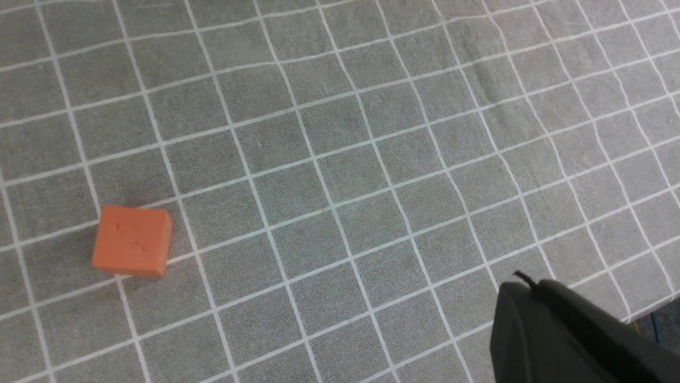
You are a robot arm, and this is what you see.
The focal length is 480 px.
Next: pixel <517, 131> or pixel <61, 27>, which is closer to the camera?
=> pixel <61, 27>
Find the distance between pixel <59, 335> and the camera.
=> approximately 28.1 centimetres
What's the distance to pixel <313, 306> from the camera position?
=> approximately 31.9 centimetres
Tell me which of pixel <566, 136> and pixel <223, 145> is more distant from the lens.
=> pixel <566, 136>
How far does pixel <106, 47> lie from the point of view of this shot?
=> approximately 33.1 centimetres
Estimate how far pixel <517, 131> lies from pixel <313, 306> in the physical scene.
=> approximately 21.8 centimetres
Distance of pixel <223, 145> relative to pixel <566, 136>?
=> approximately 27.8 centimetres
